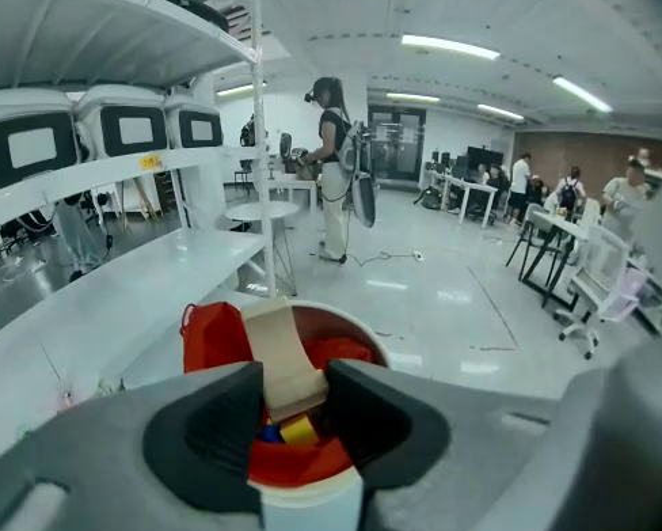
Find the distance between the point at (341, 333) and the camera. Answer: 22.3 centimeters
The point at (121, 295) from the flat tan wooden block at (285, 348), distance? Answer: 74.2 centimeters
From this vantage point, how far off is the flat tan wooden block at (285, 348)? Answer: 11.5 centimeters
